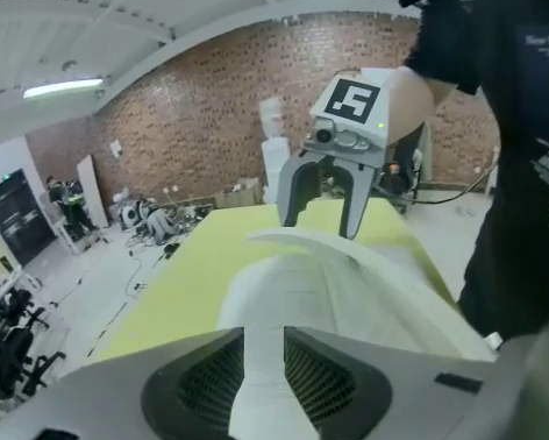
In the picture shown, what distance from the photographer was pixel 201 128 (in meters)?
2.527

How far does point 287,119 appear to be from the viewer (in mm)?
2323

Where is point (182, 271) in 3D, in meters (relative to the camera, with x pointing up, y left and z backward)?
(-0.121, 0.221, -0.374)

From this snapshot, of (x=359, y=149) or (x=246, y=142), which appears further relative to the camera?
(x=246, y=142)

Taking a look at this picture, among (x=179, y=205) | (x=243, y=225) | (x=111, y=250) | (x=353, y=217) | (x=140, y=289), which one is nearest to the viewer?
(x=353, y=217)

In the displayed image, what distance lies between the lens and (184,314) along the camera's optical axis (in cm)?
26.6

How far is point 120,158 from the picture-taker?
2.923 meters

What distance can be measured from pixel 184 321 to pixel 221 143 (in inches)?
111.22

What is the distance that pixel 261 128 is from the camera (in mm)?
2441

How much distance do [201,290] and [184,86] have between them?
3168 mm

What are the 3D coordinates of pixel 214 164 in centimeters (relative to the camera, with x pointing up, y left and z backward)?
(94.3, 98.8, -280.9)

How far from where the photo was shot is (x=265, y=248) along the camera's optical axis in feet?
1.341

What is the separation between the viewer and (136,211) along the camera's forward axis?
2955mm

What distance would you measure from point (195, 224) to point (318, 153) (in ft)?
7.734

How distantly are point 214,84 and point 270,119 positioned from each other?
3.479 ft

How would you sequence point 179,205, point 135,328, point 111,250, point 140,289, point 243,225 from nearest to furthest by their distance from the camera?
point 135,328 < point 243,225 < point 140,289 < point 111,250 < point 179,205

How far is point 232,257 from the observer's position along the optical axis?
397 millimetres

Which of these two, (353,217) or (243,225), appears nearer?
(353,217)

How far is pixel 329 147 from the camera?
0.663 feet

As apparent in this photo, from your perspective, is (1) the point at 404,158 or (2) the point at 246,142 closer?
(1) the point at 404,158

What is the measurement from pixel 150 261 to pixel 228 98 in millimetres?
2453

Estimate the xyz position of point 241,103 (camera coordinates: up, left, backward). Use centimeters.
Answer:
(168.6, 44.8, -228.2)

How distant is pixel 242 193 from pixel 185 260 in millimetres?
2026
